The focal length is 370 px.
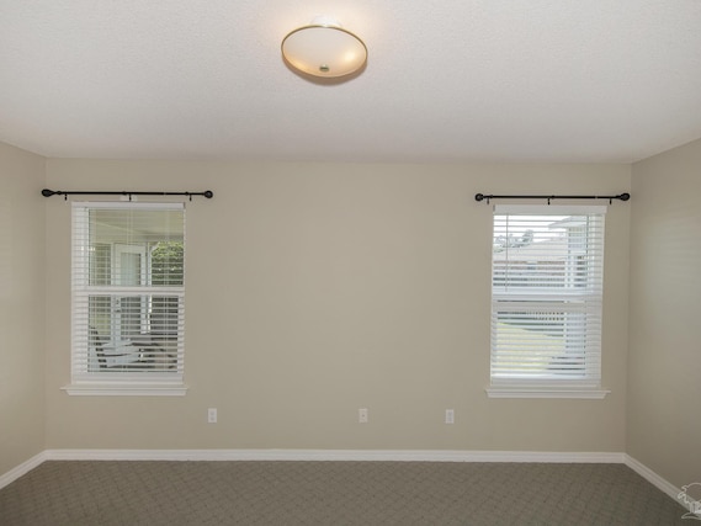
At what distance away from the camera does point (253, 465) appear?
3080mm

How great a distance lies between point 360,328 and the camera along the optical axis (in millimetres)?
3198

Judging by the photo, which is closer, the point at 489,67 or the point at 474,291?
the point at 489,67

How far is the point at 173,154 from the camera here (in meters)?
3.02

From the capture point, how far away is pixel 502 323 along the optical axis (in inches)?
126

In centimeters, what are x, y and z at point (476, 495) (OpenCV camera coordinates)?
(93, 171, 269)

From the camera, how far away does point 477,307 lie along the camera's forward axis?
317 cm

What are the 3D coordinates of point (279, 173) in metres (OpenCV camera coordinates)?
(-0.62, -0.78, 3.19)

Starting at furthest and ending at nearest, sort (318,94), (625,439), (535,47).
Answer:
1. (625,439)
2. (318,94)
3. (535,47)

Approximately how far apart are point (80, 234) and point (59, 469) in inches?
75.6

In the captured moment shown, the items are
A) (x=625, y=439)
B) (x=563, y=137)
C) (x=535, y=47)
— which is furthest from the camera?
(x=625, y=439)

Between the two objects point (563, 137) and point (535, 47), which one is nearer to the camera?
point (535, 47)

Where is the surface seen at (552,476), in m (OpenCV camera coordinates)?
(1.63, 1.71, 2.93)

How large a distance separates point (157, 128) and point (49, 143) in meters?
1.03

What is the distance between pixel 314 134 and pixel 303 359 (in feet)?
6.05

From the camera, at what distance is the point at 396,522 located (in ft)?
7.93

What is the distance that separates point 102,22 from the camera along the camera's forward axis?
54.5 inches

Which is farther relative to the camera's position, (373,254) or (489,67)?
(373,254)

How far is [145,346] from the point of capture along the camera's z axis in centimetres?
321

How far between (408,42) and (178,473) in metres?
3.37

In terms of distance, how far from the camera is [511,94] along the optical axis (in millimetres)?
1895

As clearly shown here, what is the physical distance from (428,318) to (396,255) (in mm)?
613

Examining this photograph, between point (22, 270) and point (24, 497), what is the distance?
166 centimetres
